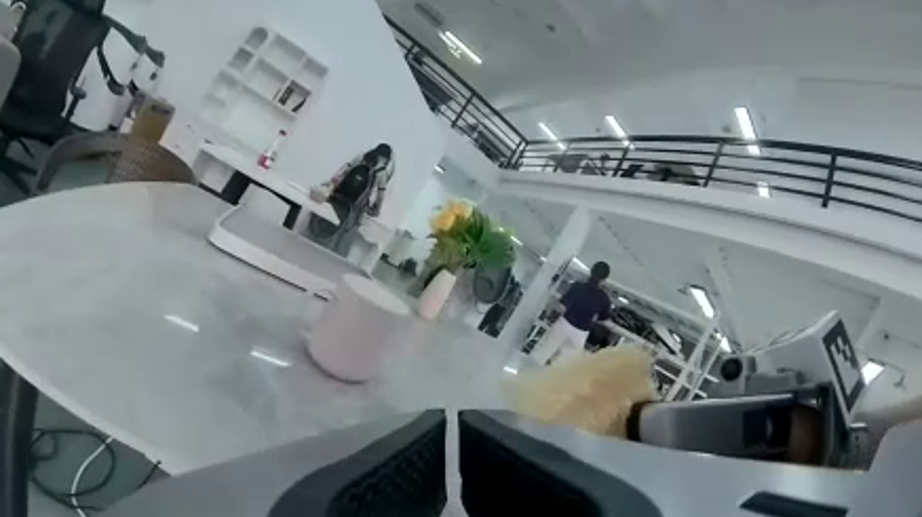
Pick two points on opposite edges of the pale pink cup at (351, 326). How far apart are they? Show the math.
Physical size ≈ 8.3 cm
Edges: (325, 305), (387, 355)
Size in the image = √((387 − 325)² + (355 − 305)²) = 80 px
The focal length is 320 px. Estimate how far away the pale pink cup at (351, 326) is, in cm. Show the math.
Distance = focal length × physical size ÷ size in the image = 320 × 8.3 ÷ 80 = 33.2 cm
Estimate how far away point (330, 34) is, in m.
2.884
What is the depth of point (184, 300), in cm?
24.9
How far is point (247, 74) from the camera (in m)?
2.676
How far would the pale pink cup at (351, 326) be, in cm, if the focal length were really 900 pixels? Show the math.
Distance = focal length × physical size ÷ size in the image = 900 × 8.3 ÷ 80 = 93.4 cm
